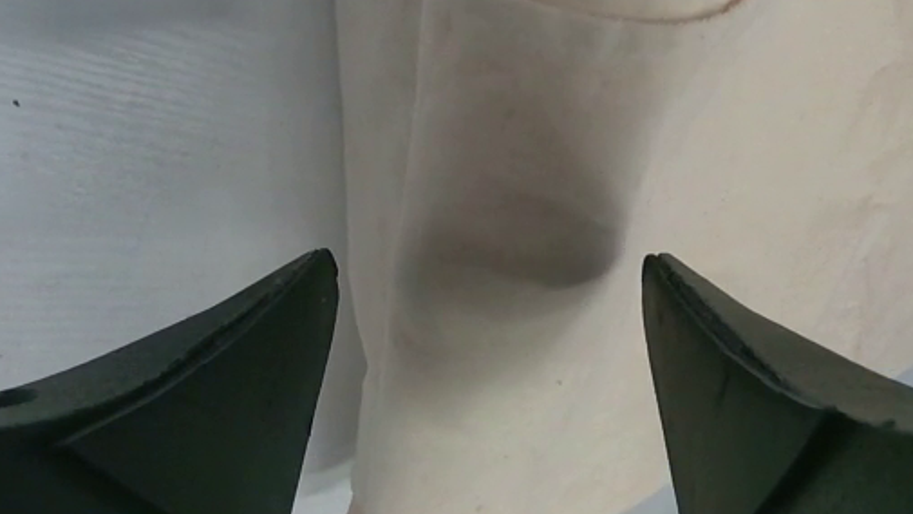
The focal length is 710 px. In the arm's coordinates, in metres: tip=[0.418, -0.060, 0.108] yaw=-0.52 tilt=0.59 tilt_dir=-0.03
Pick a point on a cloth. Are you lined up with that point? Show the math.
Cloth: at (810, 122)
Going straight down, the gripper lands at: (475, 245)
Offset right in the image ~ 0.160 m
Offset up in the image ~ -0.036 m (measured parallel to the ground, though from here the point appears above the landing spot)
Image right, in the arm's axes = (cos(yaw), sin(yaw)) = (cos(-0.52), sin(-0.52)) = (0.868, -0.497)
Image up, in the arm's axes = (-sin(yaw), cos(yaw)) = (0.497, 0.868)
Move = offset right * image right + offset up * image up = 0.160 * (0.868, -0.497) + (-0.036) * (0.497, 0.868) = (0.121, -0.111) m
New position = tip + move = (0.418, -0.060) + (0.121, -0.111) = (0.539, -0.171) m
Distance to move = sqrt(0.121**2 + (-0.111)**2) = 0.164 m
Lined up (within 0.02 m)? 0.164 >= 0.02, so no
